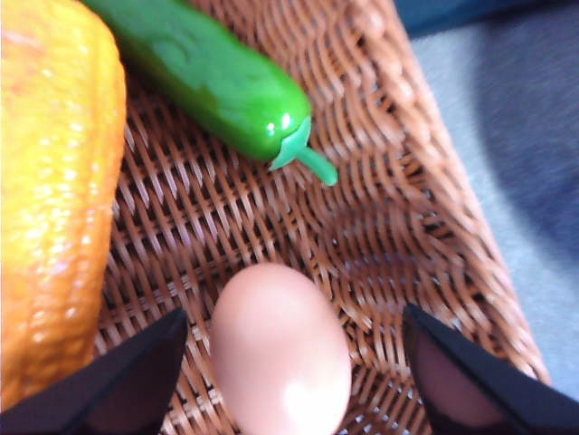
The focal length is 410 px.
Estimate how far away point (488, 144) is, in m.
0.202
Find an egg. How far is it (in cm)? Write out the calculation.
Position in the image: (280, 357)
Edge pixels: (211, 349), (347, 349)
Span in pixels = 347 − 211 = 136 px
Real span ≈ 4.4 cm
Distance = focal length × real span / span in pixels = 410 × 4.4 / 136 = 13.3 cm
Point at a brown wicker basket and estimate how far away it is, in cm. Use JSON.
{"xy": [394, 236], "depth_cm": 14.1}
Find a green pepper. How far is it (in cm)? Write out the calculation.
Position in the image: (232, 88)
Edge pixels: (191, 115), (243, 44)
Span in pixels = √((243 − 191)² + (115 − 44)²) = 88 px
Real span ≈ 2.9 cm
Distance = focal length × real span / span in pixels = 410 × 2.9 / 88 = 13.5 cm
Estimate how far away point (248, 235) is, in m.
0.163
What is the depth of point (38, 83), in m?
0.107
